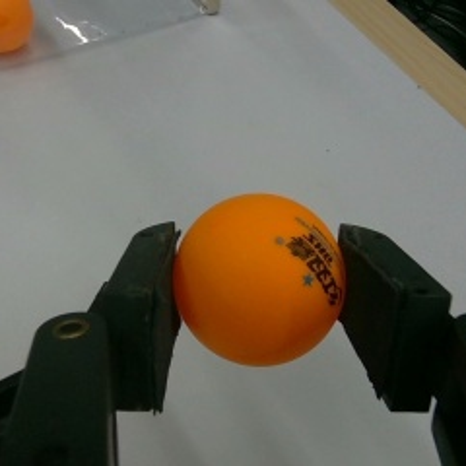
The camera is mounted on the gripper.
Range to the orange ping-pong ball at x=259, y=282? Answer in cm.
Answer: 8.1 cm, roughly.
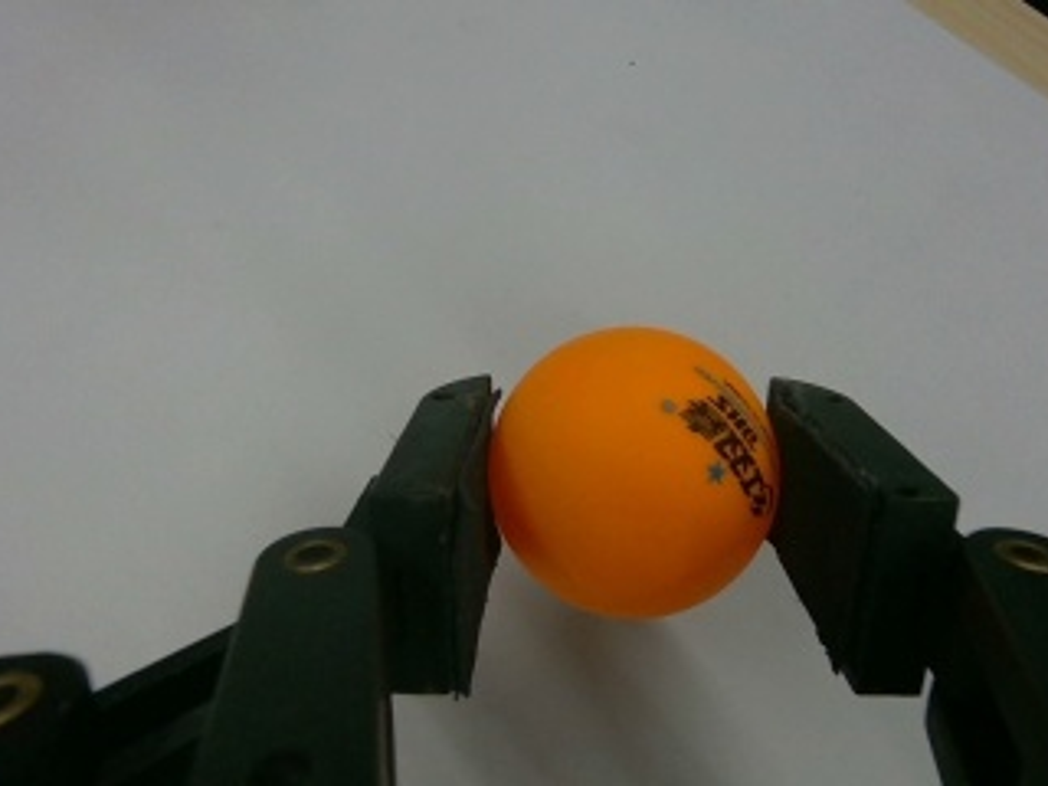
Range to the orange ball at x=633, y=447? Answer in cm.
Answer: 7.9 cm, roughly.
